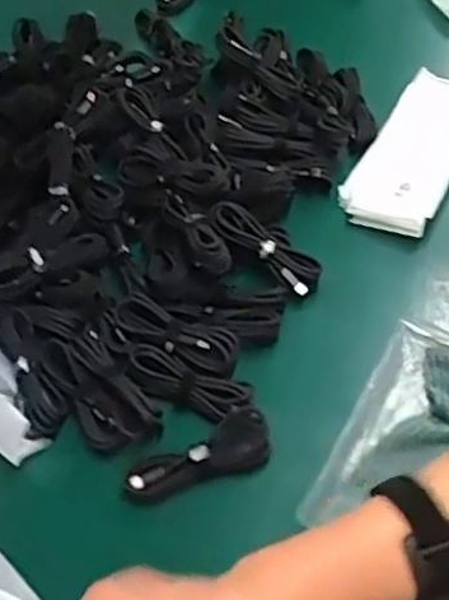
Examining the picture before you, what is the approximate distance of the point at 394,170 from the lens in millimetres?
710

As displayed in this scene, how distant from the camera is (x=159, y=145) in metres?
0.717

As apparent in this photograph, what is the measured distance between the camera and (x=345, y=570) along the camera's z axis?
37.0 centimetres

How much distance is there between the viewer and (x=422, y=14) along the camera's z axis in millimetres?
879

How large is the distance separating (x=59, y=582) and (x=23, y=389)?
6.03 inches

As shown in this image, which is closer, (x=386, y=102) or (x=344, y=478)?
(x=344, y=478)

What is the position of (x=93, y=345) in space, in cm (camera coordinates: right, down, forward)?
(-10.8, 3.7, 63.5)

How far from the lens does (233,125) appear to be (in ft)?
2.450

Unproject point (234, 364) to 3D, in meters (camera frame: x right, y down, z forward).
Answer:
(0.009, 0.053, 0.619)

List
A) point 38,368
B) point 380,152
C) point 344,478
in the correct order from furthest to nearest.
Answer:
1. point 380,152
2. point 38,368
3. point 344,478

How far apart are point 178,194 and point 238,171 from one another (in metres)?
0.073

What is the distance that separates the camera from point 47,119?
2.427 feet

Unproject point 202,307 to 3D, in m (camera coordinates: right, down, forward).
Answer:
(-0.018, 0.006, 0.649)

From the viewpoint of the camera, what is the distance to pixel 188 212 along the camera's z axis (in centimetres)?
66.6

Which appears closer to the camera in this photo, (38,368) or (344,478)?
(344,478)

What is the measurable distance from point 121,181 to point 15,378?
0.207 metres

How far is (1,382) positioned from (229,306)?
196 mm

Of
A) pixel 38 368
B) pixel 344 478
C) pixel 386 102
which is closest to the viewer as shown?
pixel 344 478

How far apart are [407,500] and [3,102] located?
0.579m

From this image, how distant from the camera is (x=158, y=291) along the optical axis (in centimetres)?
65.5

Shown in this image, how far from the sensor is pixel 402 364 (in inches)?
24.14

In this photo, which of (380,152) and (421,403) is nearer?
(421,403)
